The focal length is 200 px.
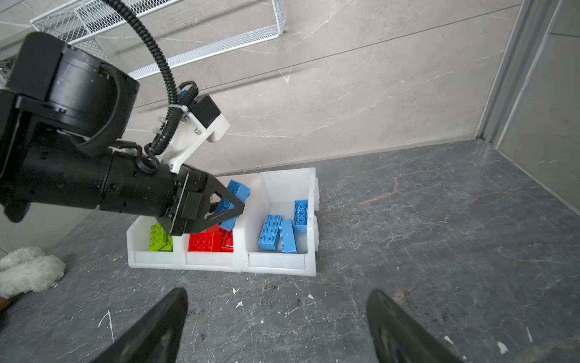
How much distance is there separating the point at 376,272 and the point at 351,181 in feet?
0.676

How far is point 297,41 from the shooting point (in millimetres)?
438

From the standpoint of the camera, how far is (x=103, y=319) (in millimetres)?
356

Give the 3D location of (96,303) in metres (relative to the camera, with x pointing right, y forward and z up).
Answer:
(-0.344, 0.385, -0.218)

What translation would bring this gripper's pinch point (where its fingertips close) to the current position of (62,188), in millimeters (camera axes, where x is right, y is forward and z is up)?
(-169, 66, 46)

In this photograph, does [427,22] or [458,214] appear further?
[427,22]

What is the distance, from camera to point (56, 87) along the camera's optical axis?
0.484 feet

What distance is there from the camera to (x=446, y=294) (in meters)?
0.262

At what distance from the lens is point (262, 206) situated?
1.340 ft

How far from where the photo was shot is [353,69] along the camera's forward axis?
45.4 cm

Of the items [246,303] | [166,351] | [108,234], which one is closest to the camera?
[166,351]

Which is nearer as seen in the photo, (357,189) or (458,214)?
(458,214)

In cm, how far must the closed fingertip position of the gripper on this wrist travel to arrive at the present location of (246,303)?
26.0

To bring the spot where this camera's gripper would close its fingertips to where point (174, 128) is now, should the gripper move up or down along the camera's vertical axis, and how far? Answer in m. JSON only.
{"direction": "up", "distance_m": 0.101}

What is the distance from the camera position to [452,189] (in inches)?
14.93

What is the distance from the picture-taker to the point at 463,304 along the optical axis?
251 millimetres

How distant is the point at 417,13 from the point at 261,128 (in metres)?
0.397

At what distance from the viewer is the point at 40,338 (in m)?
0.360

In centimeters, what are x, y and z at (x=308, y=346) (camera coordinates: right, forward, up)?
(4.0, 25.7, -19.6)

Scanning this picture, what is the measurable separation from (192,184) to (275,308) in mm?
211

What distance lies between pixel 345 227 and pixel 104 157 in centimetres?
35.4

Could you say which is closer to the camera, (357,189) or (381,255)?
(381,255)

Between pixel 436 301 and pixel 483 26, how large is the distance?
480 millimetres

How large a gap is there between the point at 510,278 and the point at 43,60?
1.694ft

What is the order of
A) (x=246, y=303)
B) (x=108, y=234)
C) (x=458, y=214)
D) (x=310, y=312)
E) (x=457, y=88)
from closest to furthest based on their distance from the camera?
(x=310, y=312)
(x=246, y=303)
(x=458, y=214)
(x=457, y=88)
(x=108, y=234)

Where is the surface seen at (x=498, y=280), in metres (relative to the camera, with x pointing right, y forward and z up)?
(0.285, 0.260, -0.119)

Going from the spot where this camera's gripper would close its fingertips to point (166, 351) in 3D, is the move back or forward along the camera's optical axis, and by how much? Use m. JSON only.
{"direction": "back", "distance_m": 0.030}
